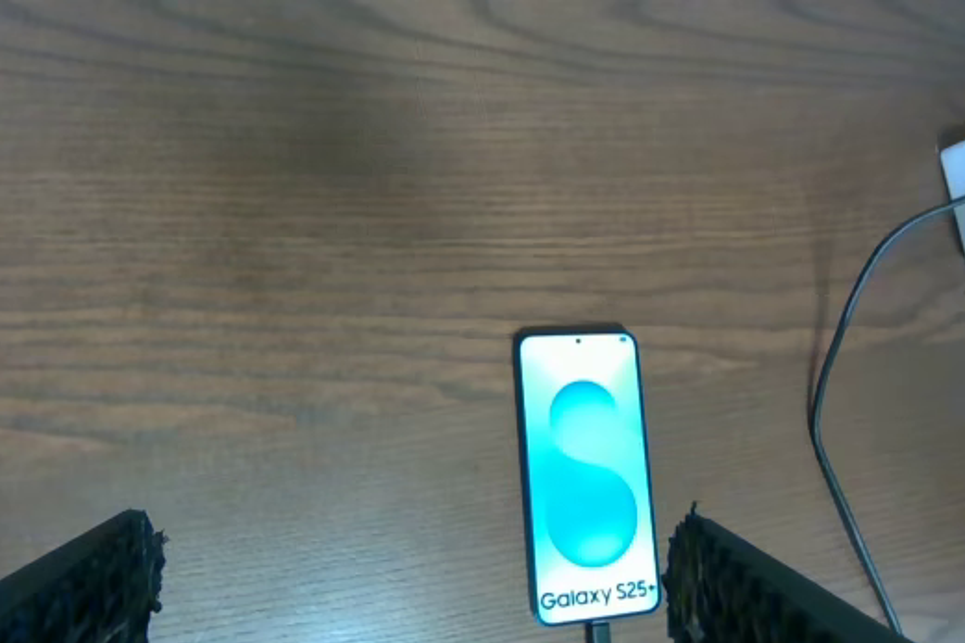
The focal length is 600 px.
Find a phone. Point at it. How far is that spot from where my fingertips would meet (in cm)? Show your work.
Where the fingertips would meet: at (413, 547), depth ~ 9.5 cm
Phone: at (576, 362), depth ~ 34.1 cm
Forward = object depth - fingertip depth = 34.1 - 9.5 = 24.6 cm
Right of the fingertips ~ 9.0 cm
Down from the fingertips ~ -1.8 cm
Total distance = sqrt(forward**2 + right**2 + down**2) = sqrt(24.6**2 + 9.0**2 + (-1.8)**2) = 26.3 cm
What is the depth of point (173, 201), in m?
0.311
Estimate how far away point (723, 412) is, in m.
0.368
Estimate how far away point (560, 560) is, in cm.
32.2
